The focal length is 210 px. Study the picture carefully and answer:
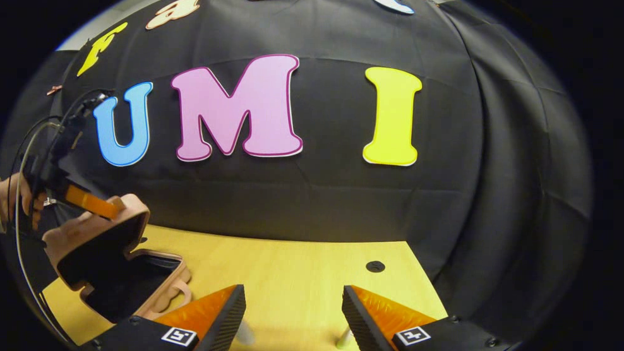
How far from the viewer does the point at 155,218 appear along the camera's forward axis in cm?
60.5

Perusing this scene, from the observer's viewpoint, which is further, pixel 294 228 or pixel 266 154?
pixel 294 228

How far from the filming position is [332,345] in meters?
0.240

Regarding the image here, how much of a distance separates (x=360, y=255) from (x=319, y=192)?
0.252m

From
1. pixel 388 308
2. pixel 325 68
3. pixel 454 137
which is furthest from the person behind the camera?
pixel 454 137

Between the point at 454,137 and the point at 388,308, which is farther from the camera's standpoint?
the point at 454,137

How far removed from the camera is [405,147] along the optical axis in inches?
19.77

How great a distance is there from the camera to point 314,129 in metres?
0.487

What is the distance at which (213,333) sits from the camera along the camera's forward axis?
0.194 feet

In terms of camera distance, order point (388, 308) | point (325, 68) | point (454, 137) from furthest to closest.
point (454, 137), point (325, 68), point (388, 308)

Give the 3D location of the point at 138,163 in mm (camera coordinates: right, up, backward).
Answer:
(-572, 72, -491)

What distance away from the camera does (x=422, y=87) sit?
453mm

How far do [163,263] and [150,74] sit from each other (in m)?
0.648

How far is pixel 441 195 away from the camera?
1.794 ft

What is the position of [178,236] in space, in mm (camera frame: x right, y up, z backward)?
(-508, -251, -616)

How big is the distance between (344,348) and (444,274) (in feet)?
1.979

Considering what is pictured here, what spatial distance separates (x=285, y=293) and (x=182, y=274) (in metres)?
0.266

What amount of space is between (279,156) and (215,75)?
30.8 centimetres

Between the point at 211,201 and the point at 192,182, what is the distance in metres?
0.090

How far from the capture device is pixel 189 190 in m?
0.546

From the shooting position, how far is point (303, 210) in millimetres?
568

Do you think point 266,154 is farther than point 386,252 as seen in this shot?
No

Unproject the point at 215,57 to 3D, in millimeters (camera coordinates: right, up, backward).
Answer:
(-241, 376, -411)
